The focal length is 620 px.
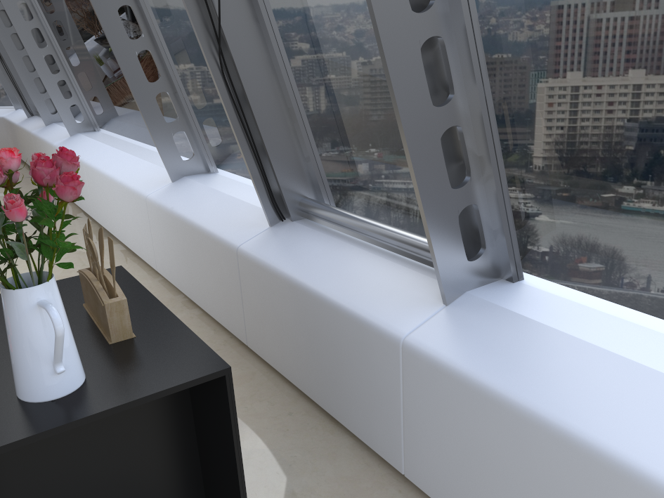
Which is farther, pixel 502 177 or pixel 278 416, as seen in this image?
pixel 278 416

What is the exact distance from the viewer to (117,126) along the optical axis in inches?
256

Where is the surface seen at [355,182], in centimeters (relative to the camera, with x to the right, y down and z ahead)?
(11, -32, 301)

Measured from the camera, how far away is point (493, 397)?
1.84 m

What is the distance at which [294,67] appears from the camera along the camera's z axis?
2937mm

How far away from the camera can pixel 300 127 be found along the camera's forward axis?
3.13m

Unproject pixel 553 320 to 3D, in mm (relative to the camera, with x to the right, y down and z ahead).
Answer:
(723, 234, 2033)

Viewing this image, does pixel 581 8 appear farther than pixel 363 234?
No

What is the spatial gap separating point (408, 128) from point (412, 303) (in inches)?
27.5

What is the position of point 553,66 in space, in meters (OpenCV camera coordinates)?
(0.62, -0.51, 1.76)

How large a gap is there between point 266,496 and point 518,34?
1.85 metres

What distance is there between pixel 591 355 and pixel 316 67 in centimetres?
169

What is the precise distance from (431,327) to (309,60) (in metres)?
1.35

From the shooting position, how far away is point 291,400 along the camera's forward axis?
9.84 ft

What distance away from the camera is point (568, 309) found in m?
2.11

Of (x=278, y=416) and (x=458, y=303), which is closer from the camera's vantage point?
(x=458, y=303)

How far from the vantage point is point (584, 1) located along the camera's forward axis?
62.4 inches

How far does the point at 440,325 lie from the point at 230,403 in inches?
33.7

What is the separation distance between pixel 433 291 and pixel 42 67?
6312mm

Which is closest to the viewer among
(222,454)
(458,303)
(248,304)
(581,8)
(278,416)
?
(581,8)

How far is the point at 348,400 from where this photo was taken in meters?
2.60

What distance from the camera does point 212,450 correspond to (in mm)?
1861

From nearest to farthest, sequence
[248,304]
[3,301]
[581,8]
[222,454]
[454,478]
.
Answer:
[3,301] < [581,8] < [222,454] < [454,478] < [248,304]
